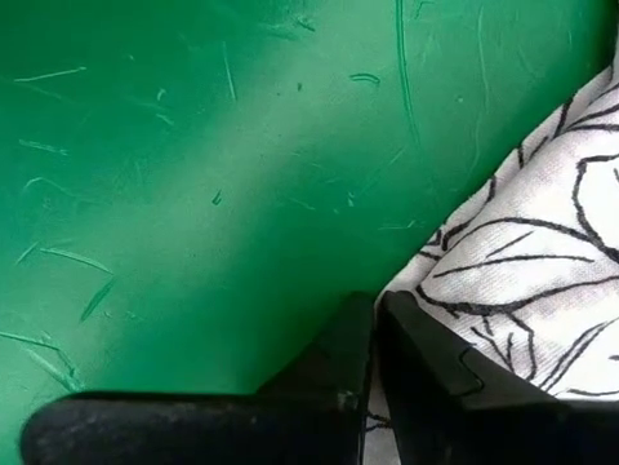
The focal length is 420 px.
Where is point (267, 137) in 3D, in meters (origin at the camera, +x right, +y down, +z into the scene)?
(-0.010, -0.022, 0.100)

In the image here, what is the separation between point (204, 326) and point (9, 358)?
4.7 cm

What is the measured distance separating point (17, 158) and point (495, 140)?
11.3 centimetres

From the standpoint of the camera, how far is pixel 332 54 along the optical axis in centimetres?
9.8

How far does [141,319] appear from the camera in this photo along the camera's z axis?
0.336 ft

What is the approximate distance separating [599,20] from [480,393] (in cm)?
9.9

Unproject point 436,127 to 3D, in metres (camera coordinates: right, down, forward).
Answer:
(0.031, -0.026, 0.101)

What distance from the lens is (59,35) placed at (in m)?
0.10

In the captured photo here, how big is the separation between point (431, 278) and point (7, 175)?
10.0cm

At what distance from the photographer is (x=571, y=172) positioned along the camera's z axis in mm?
89

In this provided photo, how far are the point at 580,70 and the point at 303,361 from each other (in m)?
0.10

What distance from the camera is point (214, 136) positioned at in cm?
9.9

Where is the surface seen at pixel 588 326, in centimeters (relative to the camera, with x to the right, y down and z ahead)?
(6.3, 2.1, 9.1)

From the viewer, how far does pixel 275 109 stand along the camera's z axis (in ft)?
0.33

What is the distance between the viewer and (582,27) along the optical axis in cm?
10.0

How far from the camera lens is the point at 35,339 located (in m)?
0.10

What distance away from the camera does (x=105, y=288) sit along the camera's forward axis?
0.333 ft

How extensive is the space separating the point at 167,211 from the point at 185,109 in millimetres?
24
